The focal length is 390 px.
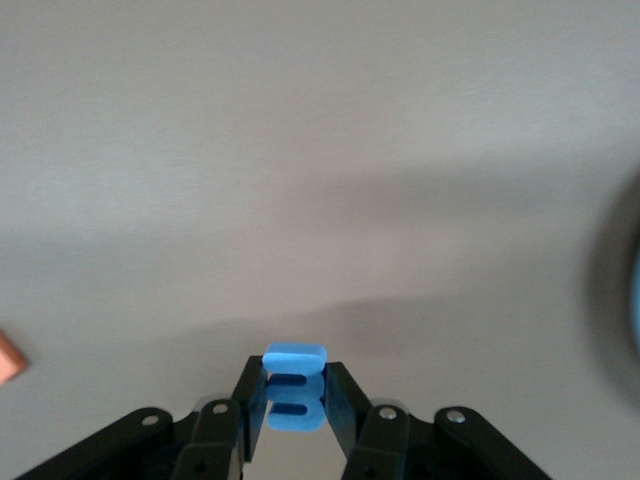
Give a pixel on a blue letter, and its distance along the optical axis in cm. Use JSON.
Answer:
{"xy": [295, 390], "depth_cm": 15.0}

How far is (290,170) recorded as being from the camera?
8.24 inches

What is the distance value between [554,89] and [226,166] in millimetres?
181

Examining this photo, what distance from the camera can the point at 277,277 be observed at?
218 millimetres

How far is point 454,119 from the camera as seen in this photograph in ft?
0.68

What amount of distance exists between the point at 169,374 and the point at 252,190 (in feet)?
0.39

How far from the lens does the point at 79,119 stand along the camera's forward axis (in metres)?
0.20

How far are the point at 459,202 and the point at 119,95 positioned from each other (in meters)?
0.19

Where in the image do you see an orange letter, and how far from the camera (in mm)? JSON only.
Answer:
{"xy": [9, 357], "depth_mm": 218}

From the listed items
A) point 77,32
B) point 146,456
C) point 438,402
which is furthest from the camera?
point 438,402

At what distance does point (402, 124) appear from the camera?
20.7 cm

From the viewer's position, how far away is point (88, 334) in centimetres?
22.1

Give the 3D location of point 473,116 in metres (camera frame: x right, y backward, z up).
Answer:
(0.081, -0.207, 0.069)

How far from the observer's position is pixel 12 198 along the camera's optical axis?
209mm

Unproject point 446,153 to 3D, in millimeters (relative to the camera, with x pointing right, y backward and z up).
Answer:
(67, -210, 49)

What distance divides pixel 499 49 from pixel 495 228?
0.10m

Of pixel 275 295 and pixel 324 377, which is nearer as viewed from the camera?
pixel 324 377

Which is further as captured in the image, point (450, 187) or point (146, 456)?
point (450, 187)

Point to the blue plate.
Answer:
(636, 310)

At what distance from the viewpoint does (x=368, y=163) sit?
21.0 cm
